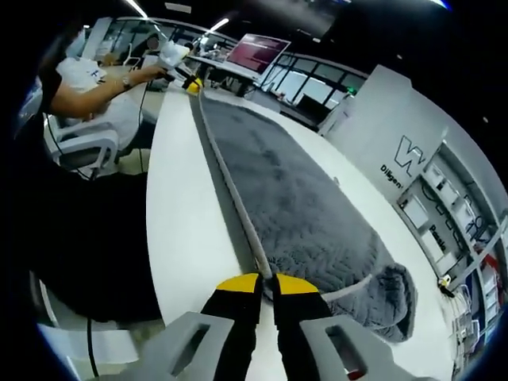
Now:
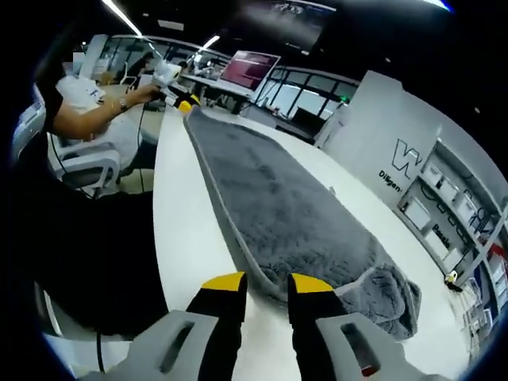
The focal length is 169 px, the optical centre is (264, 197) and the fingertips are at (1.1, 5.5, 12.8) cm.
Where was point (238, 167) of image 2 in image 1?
[242, 151]
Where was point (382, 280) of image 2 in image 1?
[390, 283]
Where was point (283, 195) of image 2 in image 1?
[288, 182]
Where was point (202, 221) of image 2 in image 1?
[203, 207]
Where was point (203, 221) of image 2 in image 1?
[203, 208]
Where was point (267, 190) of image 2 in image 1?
[272, 176]
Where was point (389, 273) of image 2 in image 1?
[399, 276]
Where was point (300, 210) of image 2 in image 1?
[304, 200]
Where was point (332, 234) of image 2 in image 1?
[336, 227]
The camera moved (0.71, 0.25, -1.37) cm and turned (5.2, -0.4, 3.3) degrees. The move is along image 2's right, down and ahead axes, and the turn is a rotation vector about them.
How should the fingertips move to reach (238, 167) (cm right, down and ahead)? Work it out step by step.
Same point in image 1: (242, 151)
Lens distortion: small
Without the rotation = (242, 151) rotated by (-5.2, 0.4, -3.3) degrees = (242, 168)
Disparity in x = 242 - 238 = 4 px, too small to triangulate
Depth ≈ 28.6 cm
Right of the camera = (x - centre x) × depth / focal length = (238 - 264) × 28.6 / 169 = -4.4 cm
Down from the camera = (y - centre y) × depth / focal length = (167 - 197) × 28.6 / 169 = -5.1 cm
From the fingertips = (right, down, depth) - fingertips = (-4.4, -5.1, 28.6) - (1.1, 5.5, 12.8) = (-5.5, -10.6, 15.8) cm
Between the fingers? no
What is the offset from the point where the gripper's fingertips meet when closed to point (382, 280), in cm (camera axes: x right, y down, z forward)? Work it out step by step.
Same point in image 1: (390, 283)
Lens distortion: too large to triangulate
Depth ≈ 15.6 cm
Right of the camera ≈ 15.1 cm
Down from the camera ≈ 10.6 cm
From the fingertips = (right, down, depth) - fingertips = (15.1, 10.6, 15.6) - (1.1, 5.5, 12.8) = (14.0, 5.1, 2.8) cm
Between the fingers? no
